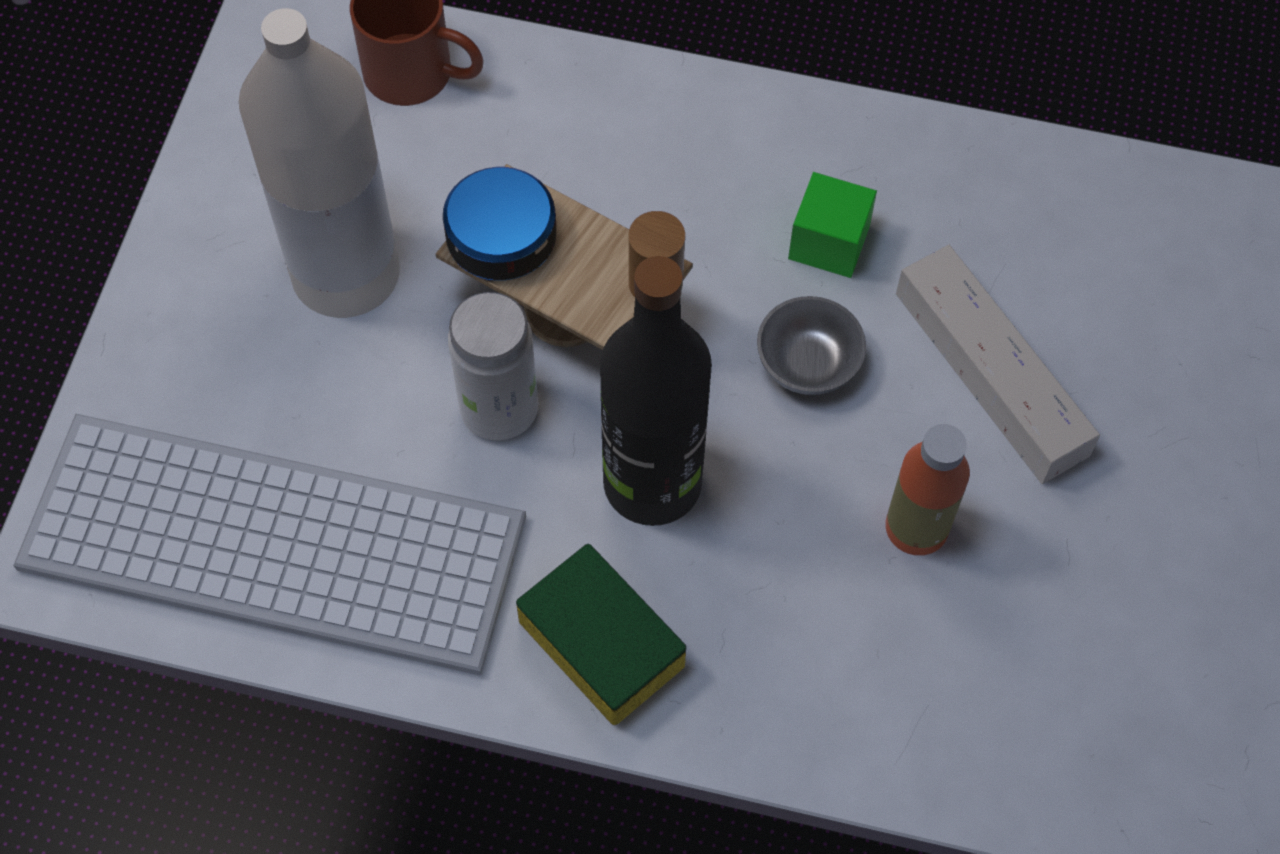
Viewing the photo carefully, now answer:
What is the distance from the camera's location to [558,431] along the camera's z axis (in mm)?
1490

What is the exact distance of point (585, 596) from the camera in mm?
1385

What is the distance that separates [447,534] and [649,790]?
2.399 ft

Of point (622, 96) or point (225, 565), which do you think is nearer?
point (225, 565)

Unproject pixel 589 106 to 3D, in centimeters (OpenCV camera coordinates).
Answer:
(-4.3, -27.1, 162.8)

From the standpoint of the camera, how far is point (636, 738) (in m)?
1.38

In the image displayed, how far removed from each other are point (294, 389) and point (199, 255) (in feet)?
0.49

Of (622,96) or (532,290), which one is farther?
(622,96)

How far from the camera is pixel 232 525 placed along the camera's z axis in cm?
143.5

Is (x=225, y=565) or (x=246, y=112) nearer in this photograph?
(x=246, y=112)

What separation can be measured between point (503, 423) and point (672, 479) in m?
0.15

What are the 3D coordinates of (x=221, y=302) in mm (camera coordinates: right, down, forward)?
(-335, -100, 1540)

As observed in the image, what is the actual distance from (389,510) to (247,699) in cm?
75.9

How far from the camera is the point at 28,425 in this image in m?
2.27

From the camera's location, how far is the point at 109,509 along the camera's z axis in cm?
144.0

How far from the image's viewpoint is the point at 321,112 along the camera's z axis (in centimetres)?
131.6

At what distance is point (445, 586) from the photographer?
1414 mm
